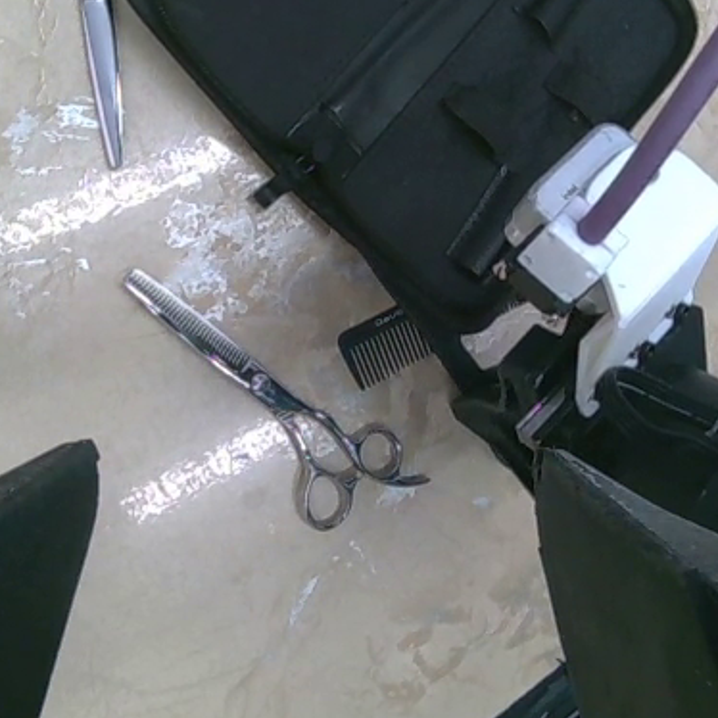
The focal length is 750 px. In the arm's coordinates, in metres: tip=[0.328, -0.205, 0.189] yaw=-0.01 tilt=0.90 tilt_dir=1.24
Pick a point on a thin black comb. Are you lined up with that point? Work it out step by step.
Thin black comb: pixel (382, 346)
Spot straight below the gripper: (167, 390)
Gap right in the image ≈ 0.098 m
Gap up in the image ≈ 0.018 m
Image right, in the arm's axes = (cos(yaw), sin(yaw)) = (cos(-0.01), sin(-0.01)) = (1.000, -0.010)
Image up, in the arm's axes = (-sin(yaw), cos(yaw)) = (0.010, 1.000)
Move = gap right × image right + gap up × image up = 0.098 × (1.000, -0.010) + 0.018 × (0.010, 1.000) = (0.098, 0.017) m
Target = tip + move = (0.328, -0.205) + (0.098, 0.017) = (0.426, -0.188) m
Distance to move = √(0.098² + 0.017²) = 0.099 m
Lined up (within 0.02 m)? 0.099 ≥ 0.02, so no
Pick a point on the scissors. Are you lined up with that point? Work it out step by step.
Scissors: pixel (292, 413)
Spot straight below the gripper: (167, 390)
Gap right in the image ≈ 0.054 m
Gap up in the image ≈ -0.011 m
Image right, in the arm's axes = (cos(yaw), sin(yaw)) = (cos(-0.01), sin(-0.01)) = (1.000, -0.010)
Image up, in the arm's axes = (-sin(yaw), cos(yaw)) = (0.010, 1.000)
Move = gap right × image right + gap up × image up = 0.054 × (1.000, -0.010) + (-0.011) × (0.010, 1.000) = (0.054, -0.012) m
Target = tip + move = (0.328, -0.205) + (0.054, -0.012) = (0.382, -0.217) m
Distance to move = √(0.054² + (-0.012)²) = 0.055 m
Lined up (within 0.02 m)? 0.055 ≥ 0.02, so no
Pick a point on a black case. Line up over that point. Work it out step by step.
Black case: pixel (411, 35)
Spot straight below the gripper: (167, 390)
Gap right in the image ≈ 0.102 m
Gap up in the image ≈ 0.158 m
Image right, in the arm's axes = (cos(yaw), sin(yaw)) = (cos(-0.01), sin(-0.01)) = (1.000, -0.010)
Image up, in the arm's axes = (-sin(yaw), cos(yaw)) = (0.010, 1.000)
Move = gap right × image right + gap up × image up = 0.102 × (1.000, -0.010) + 0.158 × (0.010, 1.000) = (0.104, 0.157) m
Target = tip + move = (0.328, -0.205) + (0.104, 0.157) = (0.432, -0.048) m
Distance to move = √(0.104² + 0.157²) = 0.188 m
Lined up to begin with (within 0.02 m)? 0.188 ≥ 0.02, so no
